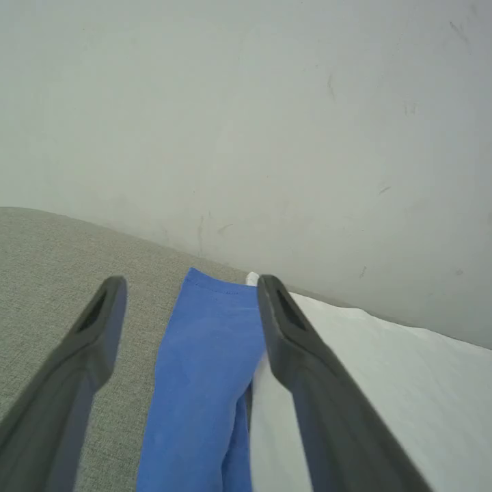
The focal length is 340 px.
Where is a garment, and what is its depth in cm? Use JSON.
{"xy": [195, 443], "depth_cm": 19.0}
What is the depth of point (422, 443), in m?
0.218
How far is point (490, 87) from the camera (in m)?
0.363
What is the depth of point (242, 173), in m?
0.465
